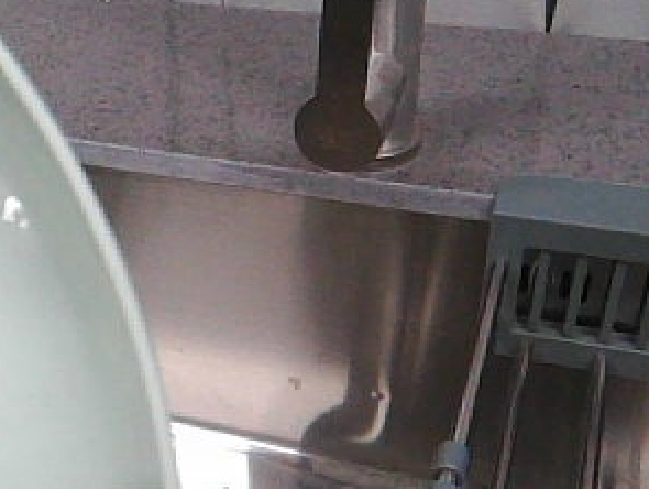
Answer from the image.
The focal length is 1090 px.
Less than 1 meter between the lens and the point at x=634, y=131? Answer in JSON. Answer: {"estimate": true}
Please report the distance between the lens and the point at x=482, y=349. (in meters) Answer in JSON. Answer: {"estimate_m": 0.49}
